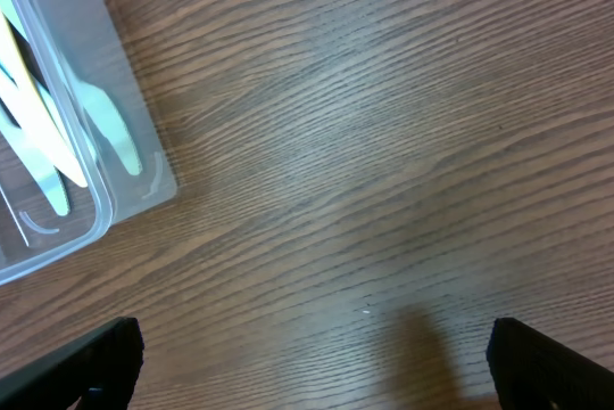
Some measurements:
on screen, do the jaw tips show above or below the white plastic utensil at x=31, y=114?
below
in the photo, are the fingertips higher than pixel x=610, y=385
yes
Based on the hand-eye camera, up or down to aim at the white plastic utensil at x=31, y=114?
up
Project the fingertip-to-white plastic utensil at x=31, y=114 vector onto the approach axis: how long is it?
22.2 centimeters
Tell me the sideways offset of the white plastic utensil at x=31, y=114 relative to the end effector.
22.4 centimeters to the left
